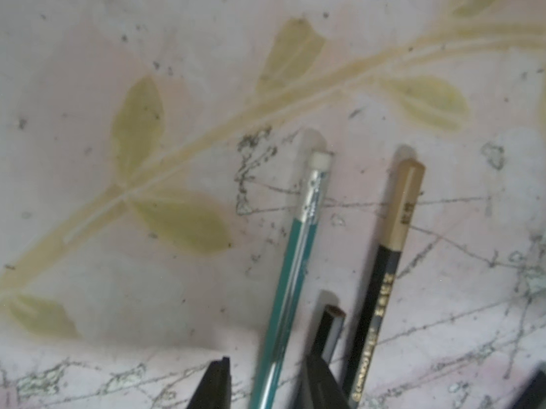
The teal-and-silver striped pencil near (x=292, y=262) has a depth from the camera of 10.4 centimetres.
The range from the camera to pixel (x=283, y=30) is 8.7 centimetres.
The distance of pixel (x=233, y=287) from pixel (x=405, y=363) is about 6.8 centimetres.
Taking depth into account, pixel (x=60, y=354) and the black pencil near (x=331, y=329) are 8.3 centimetres apart.
